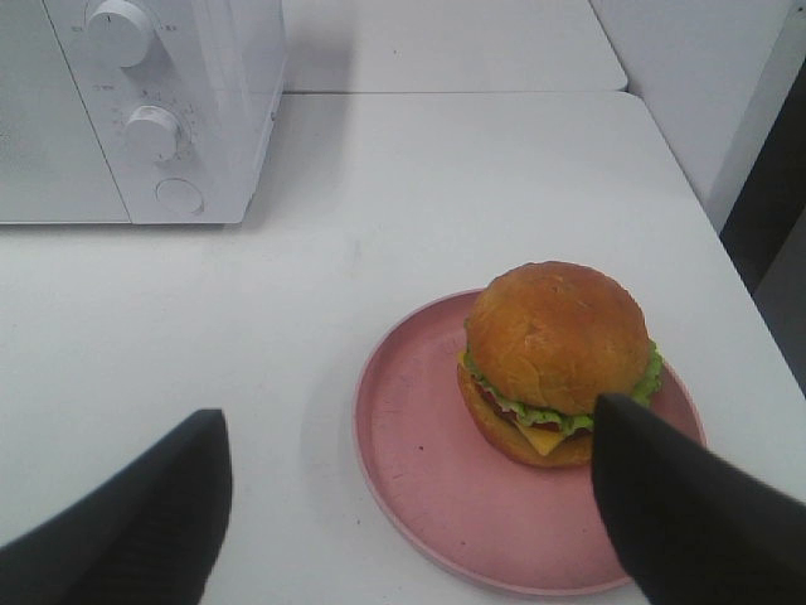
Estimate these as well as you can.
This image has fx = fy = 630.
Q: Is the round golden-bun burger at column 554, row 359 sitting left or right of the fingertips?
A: Right
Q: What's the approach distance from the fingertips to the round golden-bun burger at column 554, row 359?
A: 20.0 centimetres
